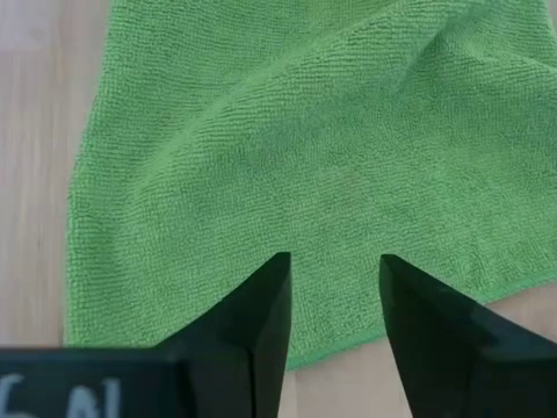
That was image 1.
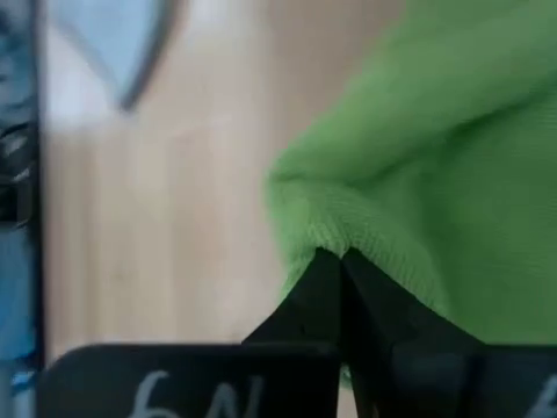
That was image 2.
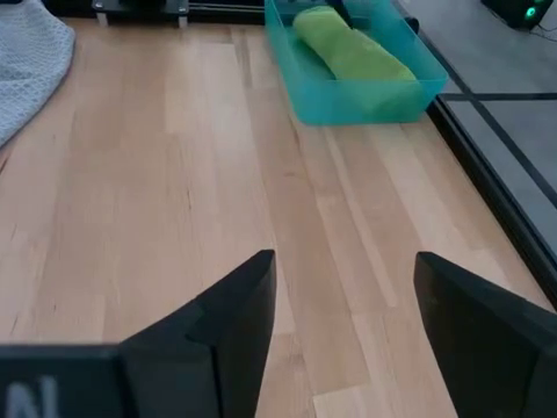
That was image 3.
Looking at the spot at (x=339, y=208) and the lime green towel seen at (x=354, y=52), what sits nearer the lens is the spot at (x=339, y=208).
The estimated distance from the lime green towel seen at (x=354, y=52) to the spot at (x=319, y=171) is 0.20m.
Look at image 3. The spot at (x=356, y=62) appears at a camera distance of 0.49m.
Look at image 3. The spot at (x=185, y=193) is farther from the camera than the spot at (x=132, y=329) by 0.09m.
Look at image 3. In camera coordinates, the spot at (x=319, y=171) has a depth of 0.41m.
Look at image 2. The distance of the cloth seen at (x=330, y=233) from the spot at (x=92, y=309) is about 0.27m.
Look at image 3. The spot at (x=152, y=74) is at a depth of 0.48m.
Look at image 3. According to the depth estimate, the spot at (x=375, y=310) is 0.31m from the camera.
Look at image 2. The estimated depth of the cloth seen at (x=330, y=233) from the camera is 0.11m.
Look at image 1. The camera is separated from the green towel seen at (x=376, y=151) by 0.18m.
